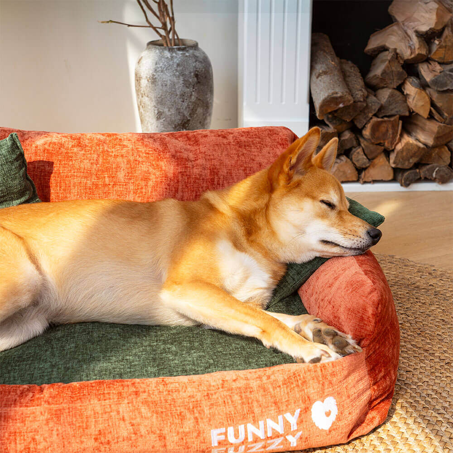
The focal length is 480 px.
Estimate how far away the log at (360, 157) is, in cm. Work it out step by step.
Opposite edges: (353, 147), (365, 168)
Physical size ≈ 21.1 cm
Size in the image = √((365 - 353)² + (168 - 147)²) = 24 px
Depth = focal length × physical size / size in the image = 480 × 21.1 / 24 = 422.0 cm
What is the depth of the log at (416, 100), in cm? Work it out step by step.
Opposite edges: (407, 76), (427, 118)
Physical size ≈ 38.1 cm
Size in the image = √((427 - 407)² + (118 - 76)²) = 47 px
Depth = focal length × physical size / size in the image = 480 × 38.1 / 47 = 389.1 cm
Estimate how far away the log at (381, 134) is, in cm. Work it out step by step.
Opposite edges: (361, 131), (400, 131)
Physical size ≈ 33.8 cm
Size in the image = 400 - 361 = 39 px
Depth = focal length × physical size / size in the image = 480 × 33.8 / 39 = 416.0 cm
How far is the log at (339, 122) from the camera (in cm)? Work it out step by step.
Opposite edges: (324, 117), (350, 127)
Physical size ≈ 24.2 cm
Size in the image = √((350 - 324)² + (127 - 117)²) = 28 px
Depth = focal length × physical size / size in the image = 480 × 24.2 / 28 = 414.9 cm
